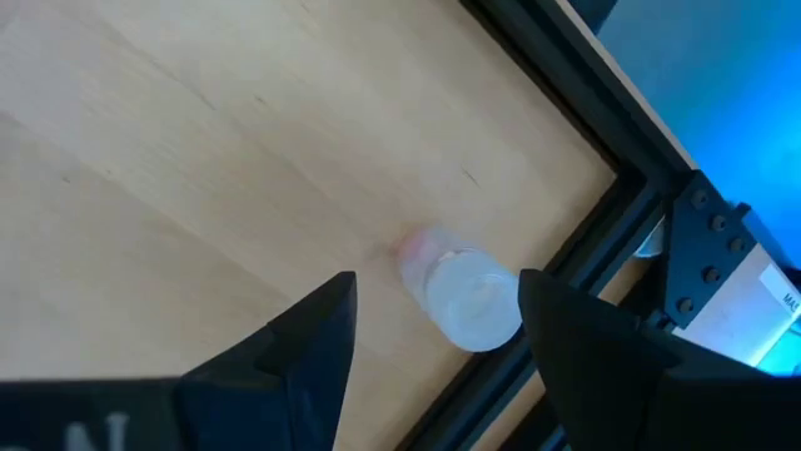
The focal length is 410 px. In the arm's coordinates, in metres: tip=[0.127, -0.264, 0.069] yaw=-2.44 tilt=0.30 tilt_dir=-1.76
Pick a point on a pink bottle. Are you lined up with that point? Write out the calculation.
Pink bottle: at (466, 291)
Going straight down, the gripper lands at: (379, 237)
Offset right in the picture: about 0.019 m
Offset up in the picture: about -0.008 m
Picture right, in the arm's axes = (cos(yaw), sin(yaw)) = (cos(-2.44), sin(-2.44)) = (-0.764, -0.645)
Picture up, in the arm's axes = (-sin(yaw), cos(yaw)) = (0.645, -0.764)
Move = offset right * picture right + offset up * picture up = 0.019 * (-0.764, -0.645) + (-0.008) * (0.645, -0.764) = (-0.020, -0.006) m
Target = tip + move = (0.127, -0.264) + (-0.020, -0.006) = (0.107, -0.270) m
Length of the move = sqrt((-0.020)^2 + (-0.006)^2) = 0.021 m
Lined up (within 0.02 m)? 0.021 >= 0.02, so no
